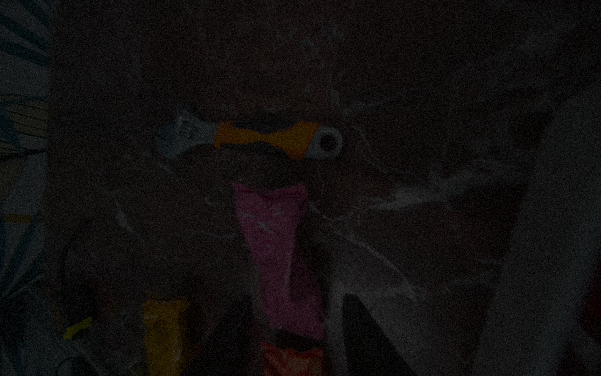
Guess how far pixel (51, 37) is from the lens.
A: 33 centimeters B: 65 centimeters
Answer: A
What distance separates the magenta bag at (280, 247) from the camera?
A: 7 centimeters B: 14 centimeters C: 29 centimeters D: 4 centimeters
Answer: B
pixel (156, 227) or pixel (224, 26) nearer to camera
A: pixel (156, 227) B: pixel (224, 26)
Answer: B
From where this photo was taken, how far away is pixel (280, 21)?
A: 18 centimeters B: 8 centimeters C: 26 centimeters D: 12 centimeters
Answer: A
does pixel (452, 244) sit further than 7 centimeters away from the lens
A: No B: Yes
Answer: B
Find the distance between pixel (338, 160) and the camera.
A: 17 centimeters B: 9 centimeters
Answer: A
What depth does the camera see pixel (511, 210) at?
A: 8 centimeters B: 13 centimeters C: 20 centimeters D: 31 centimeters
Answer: B
